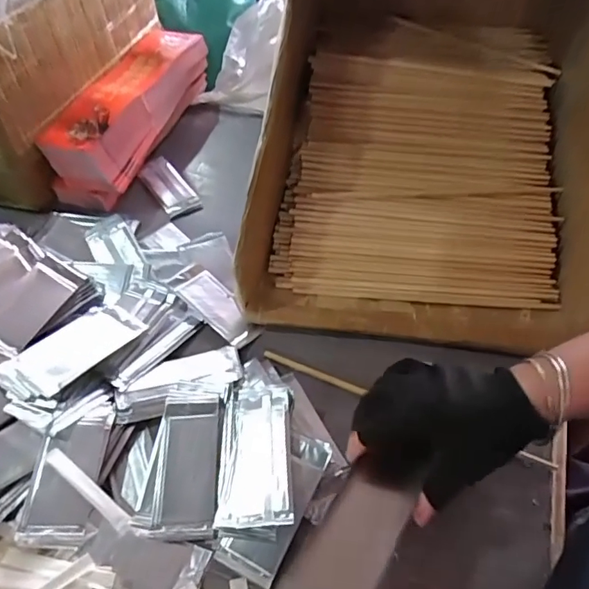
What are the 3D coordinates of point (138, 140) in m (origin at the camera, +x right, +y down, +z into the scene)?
(-0.212, -0.208, 0.686)

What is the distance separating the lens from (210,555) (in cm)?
41.3

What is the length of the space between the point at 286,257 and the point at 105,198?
26.9cm

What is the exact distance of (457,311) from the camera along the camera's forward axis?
0.552 meters

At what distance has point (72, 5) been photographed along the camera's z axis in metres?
0.641

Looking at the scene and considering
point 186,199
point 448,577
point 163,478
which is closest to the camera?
point 448,577

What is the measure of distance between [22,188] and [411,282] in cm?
51.0

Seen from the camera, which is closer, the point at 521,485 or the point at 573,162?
the point at 521,485

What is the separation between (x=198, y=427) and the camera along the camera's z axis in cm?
46.6

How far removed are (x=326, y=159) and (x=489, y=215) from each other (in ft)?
0.671

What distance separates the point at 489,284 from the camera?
562 millimetres

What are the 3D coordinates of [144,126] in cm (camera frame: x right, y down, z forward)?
(-20.8, -23.2, 70.0)

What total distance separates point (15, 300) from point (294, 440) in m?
0.324

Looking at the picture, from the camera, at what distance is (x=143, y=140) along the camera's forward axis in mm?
693

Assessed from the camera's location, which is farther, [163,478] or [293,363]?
[293,363]

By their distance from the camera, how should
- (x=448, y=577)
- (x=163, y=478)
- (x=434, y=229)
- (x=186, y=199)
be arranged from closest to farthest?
(x=448, y=577) < (x=163, y=478) < (x=434, y=229) < (x=186, y=199)

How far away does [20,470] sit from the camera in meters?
0.433

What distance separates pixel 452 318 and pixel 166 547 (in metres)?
0.361

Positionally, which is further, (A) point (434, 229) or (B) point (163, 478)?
(A) point (434, 229)

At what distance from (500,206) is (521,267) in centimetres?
7.7

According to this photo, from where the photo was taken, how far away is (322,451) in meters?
0.443

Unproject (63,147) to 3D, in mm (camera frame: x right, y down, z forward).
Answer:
(-284, -181, 624)

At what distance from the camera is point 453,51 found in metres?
0.665
